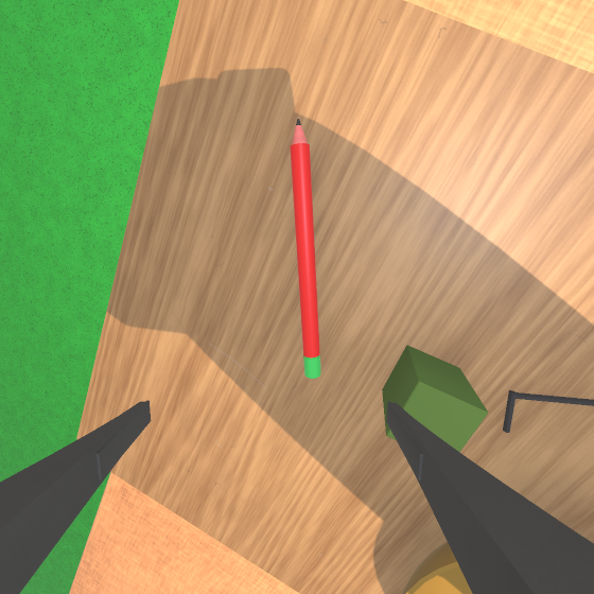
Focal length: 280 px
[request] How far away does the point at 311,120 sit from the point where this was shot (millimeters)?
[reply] 155 millimeters
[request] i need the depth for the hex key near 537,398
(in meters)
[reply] 0.159 meters
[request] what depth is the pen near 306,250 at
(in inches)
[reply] 6.4 inches
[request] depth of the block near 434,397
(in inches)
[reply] 5.2 inches
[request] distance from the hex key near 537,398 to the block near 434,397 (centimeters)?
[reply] 7.6 centimeters
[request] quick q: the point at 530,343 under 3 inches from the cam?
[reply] no
